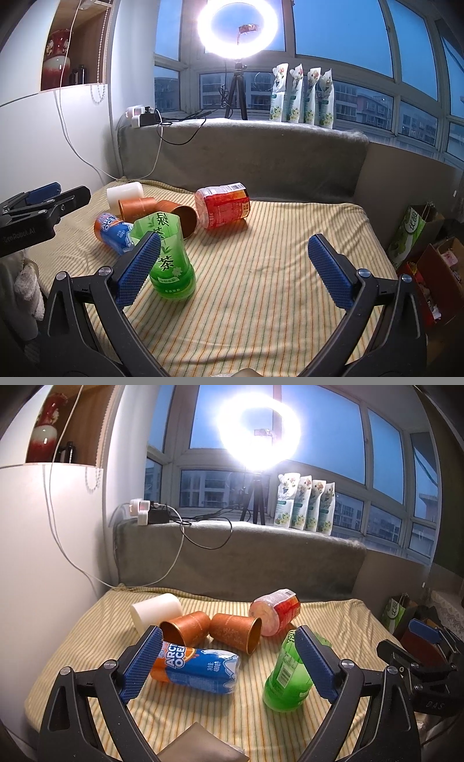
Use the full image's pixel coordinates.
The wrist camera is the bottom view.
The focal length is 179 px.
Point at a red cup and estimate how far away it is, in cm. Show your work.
Position in the image: (231, 630)
Edges: (233, 647), (237, 615)
Size in pixels = √((237 - 233)² + (647 - 615)²) = 32 px
Physical size ≈ 5.7 cm
Depth = focal length × physical size / size in pixels = 179 × 5.7 / 32 = 31.9 cm
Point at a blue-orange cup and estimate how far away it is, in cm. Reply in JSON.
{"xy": [194, 668], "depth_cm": 21.0}
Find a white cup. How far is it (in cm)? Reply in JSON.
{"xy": [155, 613], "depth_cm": 30.8}
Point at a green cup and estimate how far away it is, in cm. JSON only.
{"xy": [287, 678], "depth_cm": 17.2}
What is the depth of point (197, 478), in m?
1.10
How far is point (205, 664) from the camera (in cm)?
21.3
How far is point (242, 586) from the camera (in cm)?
52.2
